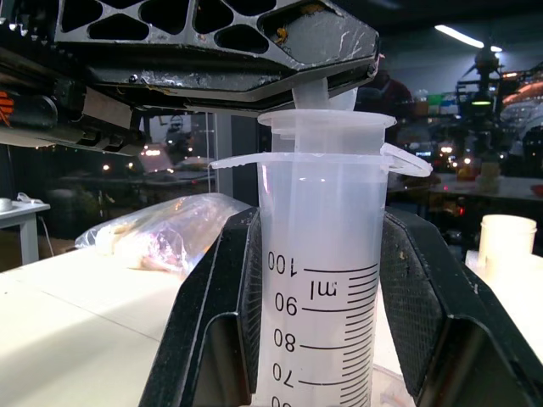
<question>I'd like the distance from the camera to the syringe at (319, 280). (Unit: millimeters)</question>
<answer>83mm.</answer>
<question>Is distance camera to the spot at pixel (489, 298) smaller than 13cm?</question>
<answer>Yes.</answer>
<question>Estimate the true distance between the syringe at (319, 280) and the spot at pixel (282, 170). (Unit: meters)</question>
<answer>0.029m.</answer>
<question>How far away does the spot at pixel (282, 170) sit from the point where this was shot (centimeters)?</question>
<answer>8.2cm.</answer>
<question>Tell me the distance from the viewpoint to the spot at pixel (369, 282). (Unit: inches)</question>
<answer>3.4in.</answer>
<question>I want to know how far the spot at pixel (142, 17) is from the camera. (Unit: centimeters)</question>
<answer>7.7cm.</answer>
